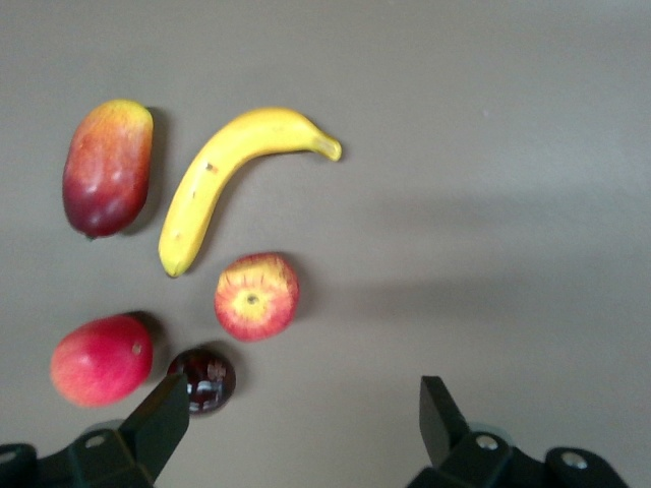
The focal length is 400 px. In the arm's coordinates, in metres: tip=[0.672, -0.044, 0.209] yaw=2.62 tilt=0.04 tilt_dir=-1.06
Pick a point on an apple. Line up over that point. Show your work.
Apple: at (256, 295)
Going straight down, the gripper lands at: (326, 299)
Gap right in the image ~ -0.051 m
Gap up in the image ~ 0.017 m
Image right, in the arm's axes = (cos(yaw), sin(yaw)) = (cos(2.62), sin(2.62)) = (-0.867, 0.498)
Image up, in the arm's axes = (-sin(yaw), cos(yaw)) = (-0.498, -0.867)
Move = gap right * image right + gap up * image up = -0.051 * (-0.867, 0.498) + 0.017 * (-0.498, -0.867) = (0.036, -0.040) m
Goal = tip + move = (0.672, -0.044) + (0.036, -0.040) = (0.708, -0.084) m
Length of the move = sqrt(0.036**2 + (-0.040)**2) = 0.054 m
Already lined up (within 0.02 m)? 0.054 >= 0.02, so no
